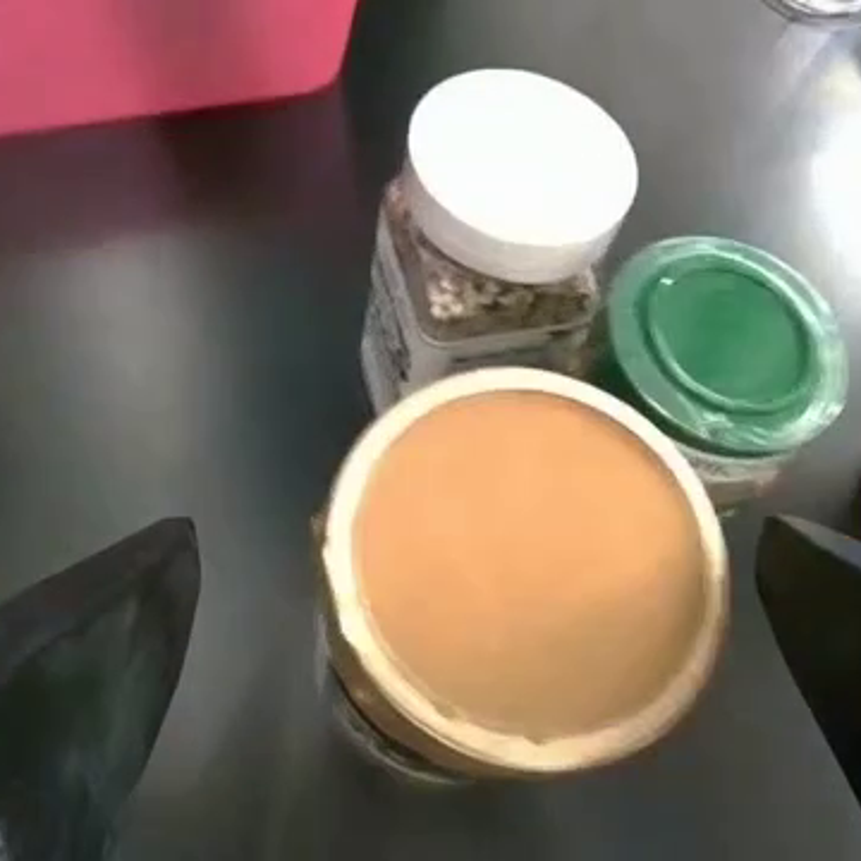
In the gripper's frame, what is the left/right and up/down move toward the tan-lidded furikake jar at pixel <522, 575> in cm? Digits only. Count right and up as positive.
(0.3, -0.3)
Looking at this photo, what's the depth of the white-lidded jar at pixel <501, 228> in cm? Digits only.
14.1
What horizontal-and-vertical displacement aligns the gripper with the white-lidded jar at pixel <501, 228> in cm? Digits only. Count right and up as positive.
(0.3, 4.0)
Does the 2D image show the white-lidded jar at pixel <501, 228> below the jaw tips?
no
